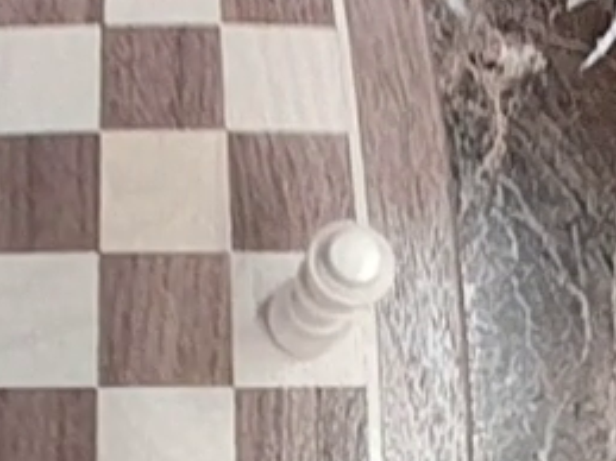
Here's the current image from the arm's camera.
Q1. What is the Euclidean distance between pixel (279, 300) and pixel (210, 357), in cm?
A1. Just about 2.0 centimeters.

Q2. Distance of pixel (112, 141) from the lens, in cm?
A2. Maybe 18.8 centimeters.

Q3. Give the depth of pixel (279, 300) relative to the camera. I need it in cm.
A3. Its depth is about 17.5 centimeters.

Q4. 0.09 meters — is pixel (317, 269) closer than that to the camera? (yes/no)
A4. no

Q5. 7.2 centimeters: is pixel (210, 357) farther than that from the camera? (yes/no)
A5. yes

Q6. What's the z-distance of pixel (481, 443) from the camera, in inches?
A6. It's roughly 8.1 inches from the lens.

